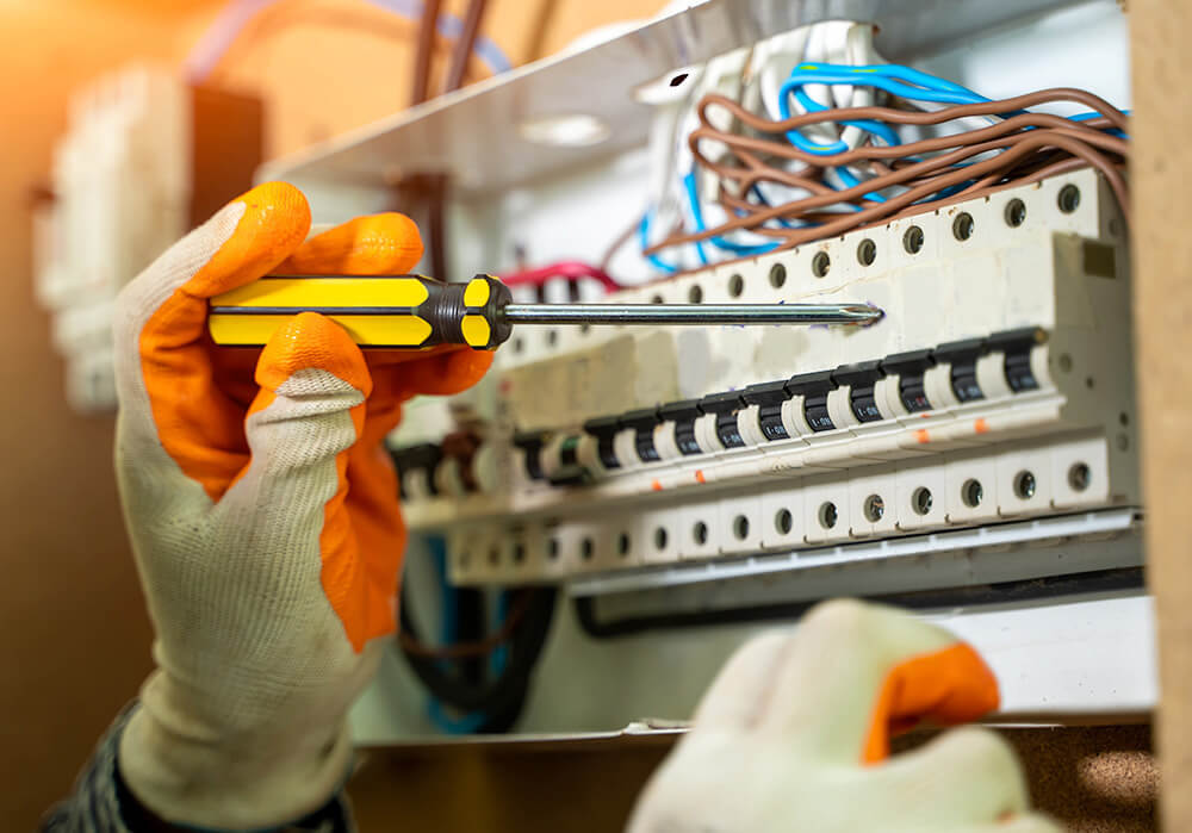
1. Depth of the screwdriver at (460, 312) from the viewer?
52.1cm
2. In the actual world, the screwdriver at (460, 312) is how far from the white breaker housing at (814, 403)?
10.8cm
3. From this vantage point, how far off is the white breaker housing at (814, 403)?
54.1cm
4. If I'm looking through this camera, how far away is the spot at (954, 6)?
56.2cm
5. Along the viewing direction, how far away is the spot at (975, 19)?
57.3cm
